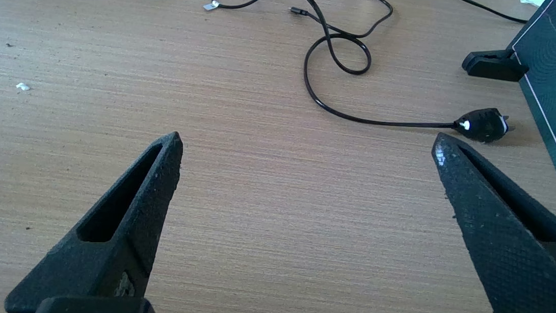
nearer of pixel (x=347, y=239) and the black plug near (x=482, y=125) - Pixel (x=347, y=239).
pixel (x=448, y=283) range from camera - 9.1 inches.
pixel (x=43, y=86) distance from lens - 12.0 inches.
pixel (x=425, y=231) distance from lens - 9.9 inches.
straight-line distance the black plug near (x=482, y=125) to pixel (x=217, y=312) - 10.6 inches.
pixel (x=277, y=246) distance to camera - 9.4 inches.
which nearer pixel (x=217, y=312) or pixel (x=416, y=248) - Pixel (x=217, y=312).
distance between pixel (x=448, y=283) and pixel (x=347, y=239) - 3.0 inches.
